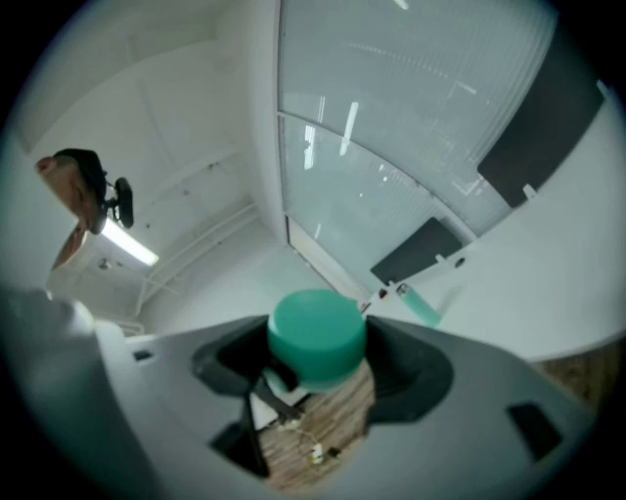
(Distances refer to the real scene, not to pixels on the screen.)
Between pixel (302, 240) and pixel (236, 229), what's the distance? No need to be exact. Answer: 169 centimetres
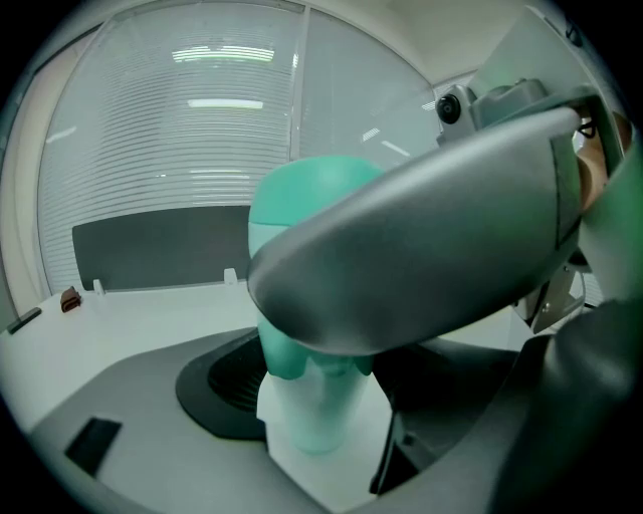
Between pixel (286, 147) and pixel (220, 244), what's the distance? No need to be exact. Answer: 41 centimetres
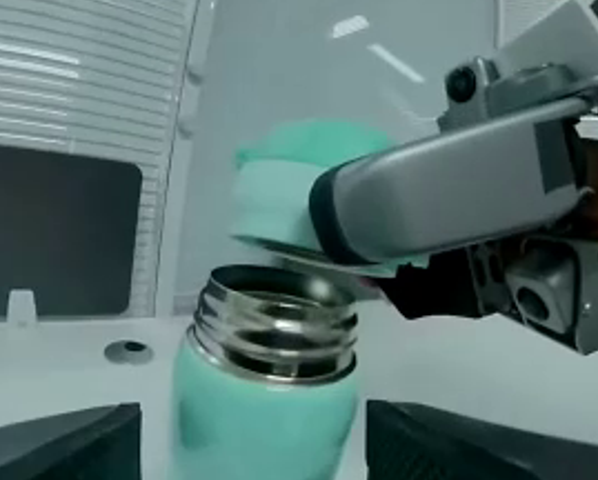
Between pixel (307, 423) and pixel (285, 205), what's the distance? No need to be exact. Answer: 6 centimetres
